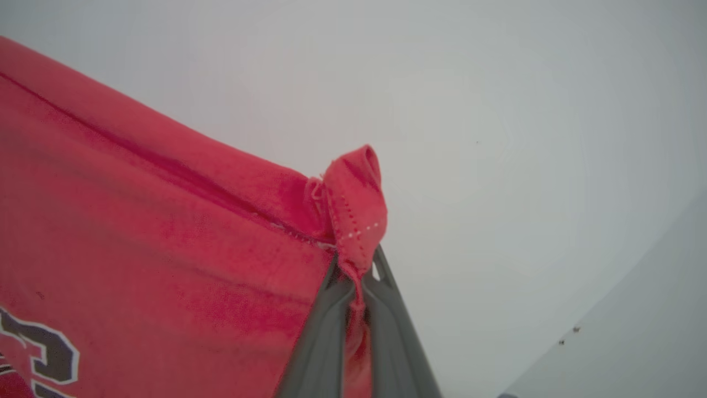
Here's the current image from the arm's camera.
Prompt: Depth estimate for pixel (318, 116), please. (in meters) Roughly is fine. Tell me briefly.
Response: Pixel (318, 116) has a depth from the camera of 0.37 meters.

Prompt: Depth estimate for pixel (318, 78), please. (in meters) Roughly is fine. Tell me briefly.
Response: Pixel (318, 78) has a depth from the camera of 0.37 meters.

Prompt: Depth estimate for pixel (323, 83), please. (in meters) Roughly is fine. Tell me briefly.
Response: Pixel (323, 83) has a depth from the camera of 0.37 meters.

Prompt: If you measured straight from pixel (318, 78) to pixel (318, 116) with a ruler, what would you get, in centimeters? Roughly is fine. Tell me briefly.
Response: The actual distance between pixel (318, 78) and pixel (318, 116) is close to 5 centimeters.

